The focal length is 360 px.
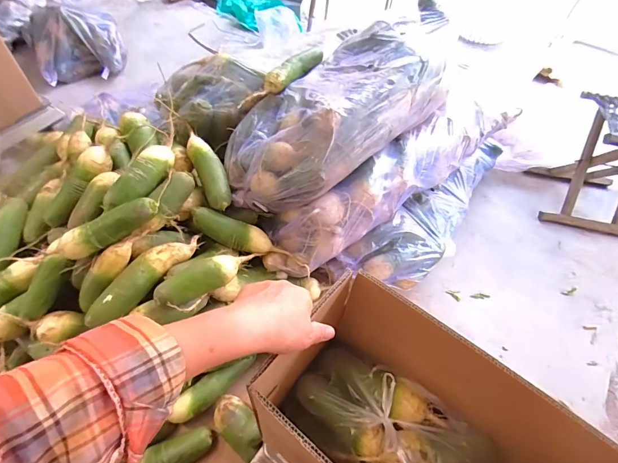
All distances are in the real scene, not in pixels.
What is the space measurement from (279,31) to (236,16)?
353 millimetres

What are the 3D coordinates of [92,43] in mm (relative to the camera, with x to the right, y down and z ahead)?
(-876, -760, 1437)

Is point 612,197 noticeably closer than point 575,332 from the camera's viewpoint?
No

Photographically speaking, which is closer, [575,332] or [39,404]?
[39,404]

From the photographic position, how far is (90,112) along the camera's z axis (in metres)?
1.01

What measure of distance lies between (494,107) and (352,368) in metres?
0.86

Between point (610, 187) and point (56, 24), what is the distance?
2.18 m

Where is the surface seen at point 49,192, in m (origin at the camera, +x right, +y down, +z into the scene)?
(-0.569, -0.084, 0.777)

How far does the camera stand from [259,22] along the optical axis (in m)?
1.72

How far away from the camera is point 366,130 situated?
0.71 meters

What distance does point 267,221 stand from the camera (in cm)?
82.4

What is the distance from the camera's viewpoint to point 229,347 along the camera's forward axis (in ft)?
0.96

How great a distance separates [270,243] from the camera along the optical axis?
76.3 centimetres

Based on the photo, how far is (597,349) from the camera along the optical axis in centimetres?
88.6

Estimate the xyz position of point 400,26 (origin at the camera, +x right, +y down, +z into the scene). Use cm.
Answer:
(21.6, -48.3, 83.9)

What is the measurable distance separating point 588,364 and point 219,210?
939mm

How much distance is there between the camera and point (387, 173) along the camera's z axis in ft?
2.55

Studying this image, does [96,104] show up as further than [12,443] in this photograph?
Yes

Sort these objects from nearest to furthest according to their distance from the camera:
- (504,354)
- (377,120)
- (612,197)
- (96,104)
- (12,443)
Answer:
(12,443), (377,120), (504,354), (96,104), (612,197)

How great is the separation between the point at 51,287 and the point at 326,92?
666 millimetres

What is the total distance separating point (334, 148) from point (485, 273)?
23.75 inches

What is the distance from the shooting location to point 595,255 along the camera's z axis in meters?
1.07

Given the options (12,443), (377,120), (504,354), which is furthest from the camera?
(504,354)
